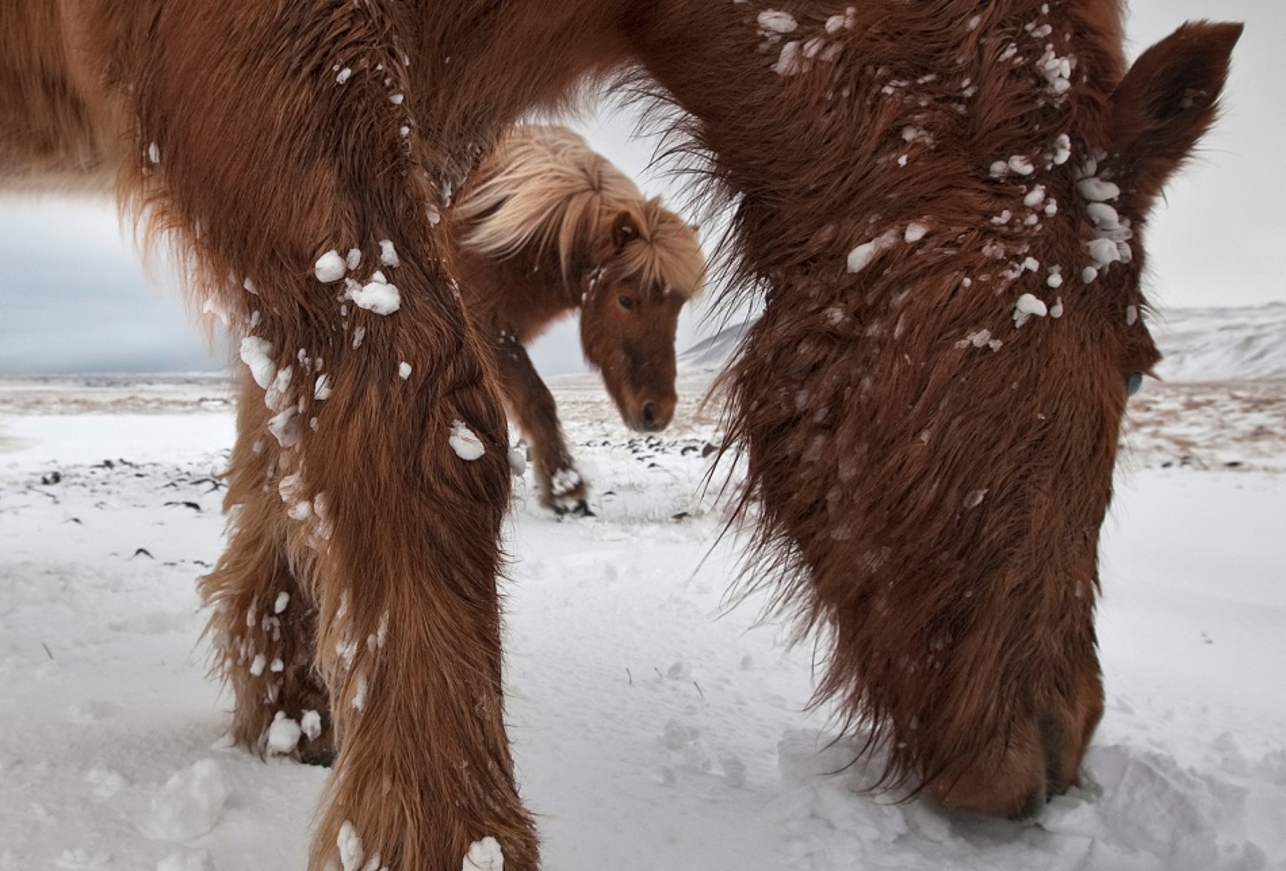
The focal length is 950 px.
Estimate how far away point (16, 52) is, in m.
0.992
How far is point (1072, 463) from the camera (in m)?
0.911
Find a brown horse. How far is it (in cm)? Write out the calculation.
Position in the image: (569, 266)
Endpoints: (539, 125), (588, 512)
Span in the image = √((588 − 539)² + (512 − 125)²) = 390 px
Real span ≈ 128.0 cm
Distance from the camera = focal length × real span / span in the image = 950 × 128.0 / 390 = 311.8 cm
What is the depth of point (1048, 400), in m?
0.896
